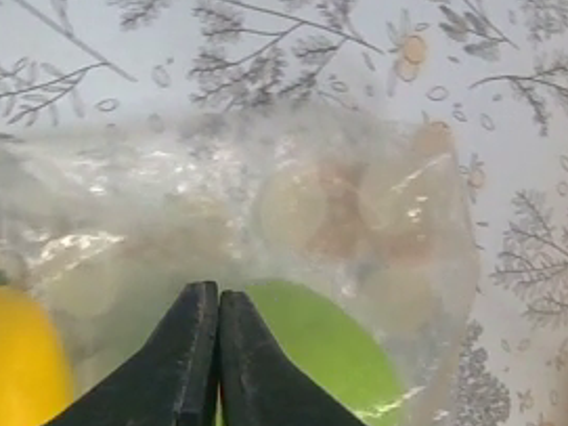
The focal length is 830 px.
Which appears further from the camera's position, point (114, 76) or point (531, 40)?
point (531, 40)

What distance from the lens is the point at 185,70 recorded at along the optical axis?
0.269m

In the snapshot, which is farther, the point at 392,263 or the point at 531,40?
the point at 531,40

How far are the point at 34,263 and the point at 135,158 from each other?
0.046m

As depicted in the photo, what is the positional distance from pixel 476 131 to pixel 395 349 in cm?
9.6

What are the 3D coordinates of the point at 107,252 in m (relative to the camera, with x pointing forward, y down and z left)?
(0.264, 0.013, 0.057)

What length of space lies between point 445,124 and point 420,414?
122 millimetres

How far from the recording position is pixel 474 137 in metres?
0.345

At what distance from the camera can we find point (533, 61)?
35.7 centimetres

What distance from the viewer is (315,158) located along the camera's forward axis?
30.3 centimetres

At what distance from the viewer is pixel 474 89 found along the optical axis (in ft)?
1.118

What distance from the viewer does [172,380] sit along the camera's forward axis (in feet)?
0.322

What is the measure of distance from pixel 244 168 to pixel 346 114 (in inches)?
1.87

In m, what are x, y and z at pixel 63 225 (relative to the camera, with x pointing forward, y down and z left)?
(0.255, 0.004, 0.069)

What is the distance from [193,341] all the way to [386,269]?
22.3 cm

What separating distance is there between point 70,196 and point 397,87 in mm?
135

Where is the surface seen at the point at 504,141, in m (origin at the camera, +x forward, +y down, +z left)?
(0.355, -0.030, -0.093)

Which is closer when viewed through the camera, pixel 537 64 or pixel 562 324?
pixel 537 64

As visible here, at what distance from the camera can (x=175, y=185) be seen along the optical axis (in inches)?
10.78

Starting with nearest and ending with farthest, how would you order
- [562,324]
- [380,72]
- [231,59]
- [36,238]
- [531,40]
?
[36,238] → [231,59] → [380,72] → [531,40] → [562,324]

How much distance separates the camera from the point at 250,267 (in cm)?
29.5

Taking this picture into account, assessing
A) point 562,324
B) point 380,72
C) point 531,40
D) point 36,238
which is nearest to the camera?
point 36,238

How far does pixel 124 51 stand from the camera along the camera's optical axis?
0.257 metres
